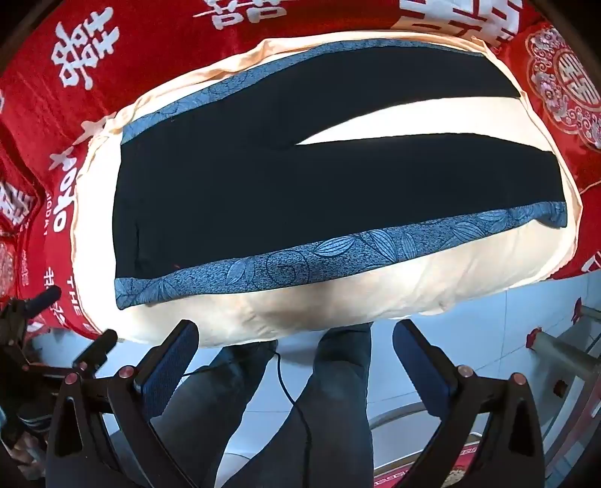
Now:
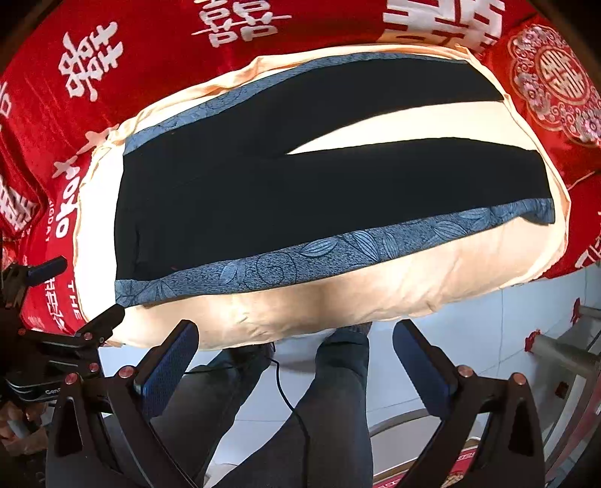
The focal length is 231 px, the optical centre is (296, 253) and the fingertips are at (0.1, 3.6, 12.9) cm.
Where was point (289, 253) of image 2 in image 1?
[301, 252]
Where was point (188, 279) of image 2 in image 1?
[192, 278]
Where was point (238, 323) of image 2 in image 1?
[245, 321]
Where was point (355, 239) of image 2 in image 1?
[373, 238]
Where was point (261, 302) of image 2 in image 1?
[270, 302]
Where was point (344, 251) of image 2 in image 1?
[360, 251]
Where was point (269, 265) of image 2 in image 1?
[279, 264]
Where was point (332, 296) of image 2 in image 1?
[346, 296]
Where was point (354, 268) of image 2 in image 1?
[370, 268]
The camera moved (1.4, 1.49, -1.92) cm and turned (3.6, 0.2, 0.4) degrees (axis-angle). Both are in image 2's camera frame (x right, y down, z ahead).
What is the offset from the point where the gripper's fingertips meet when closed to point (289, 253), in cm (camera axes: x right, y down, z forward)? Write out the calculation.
Match in image 1: (301, 252)
Lens distortion: small
With the camera's turn undone = (301, 252) rotated by (-3.6, -0.2, -0.4) degrees = (300, 266)
Parallax in y = 266 - 253 = 13 px
Pixels from centre = 266 - 253 = 13 px
Depth = (focal length × move down - pixels from centre × move ahead) / parallax = (231 × 1.49 - 13 × (-1.92)) / 13 = (344.19 - (-24.96)) / 13 = 369.15 / 13 = 28.4 cm
Right of the camera = (x - centre x) × depth / focal length = (289 - 296) × 28.4 / 231 = -0.9 cm
Down from the camera = (y - centre y) × depth / focal length = (253 - 253) × 28.4 / 231 = 0.0 cm
Offset = (right, down, depth) - fingertips = (-0.9, 0.0, 28.4) - (0.1, 3.6, 12.9) = (-1.0, -3.6, 15.5) cm
Between the fingers? no
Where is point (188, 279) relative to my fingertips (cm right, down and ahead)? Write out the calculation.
Match in image 1: (192, 278)
Lens distortion: small
With the camera's turn undone = (192, 278) rotated by (-3.6, -0.2, -0.4) degrees = (190, 294)
Parallax in y = 294 - 279 = 15 px
Pixels from centre = 294 - 253 = 41 px
Depth = (focal length × move down - pixels from centre × move ahead) / parallax = (231 × 1.49 - 41 × (-1.92)) / 15 = (344.19 - (-78.72)) / 15 = 422.91 / 15 = 28.2 cm
Right of the camera ≈ -14.3 cm
Down from the camera ≈ 3.4 cm
Offset = (right, down, depth) - fingertips = (-14.3, 3.4, 28.2) - (0.1, 3.6, 12.9) = (-14.4, -0.2, 15.3) cm
Between the fingers? no
